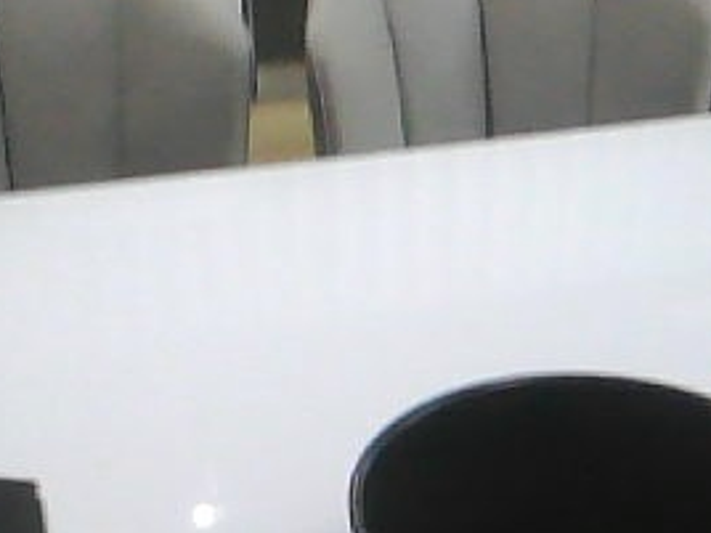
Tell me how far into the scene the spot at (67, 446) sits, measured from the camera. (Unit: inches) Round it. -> around 25 in
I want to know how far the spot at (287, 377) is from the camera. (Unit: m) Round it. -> around 0.69 m
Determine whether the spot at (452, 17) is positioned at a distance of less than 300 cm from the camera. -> yes
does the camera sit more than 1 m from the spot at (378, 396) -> no
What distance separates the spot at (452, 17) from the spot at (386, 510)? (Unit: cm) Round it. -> around 106 cm
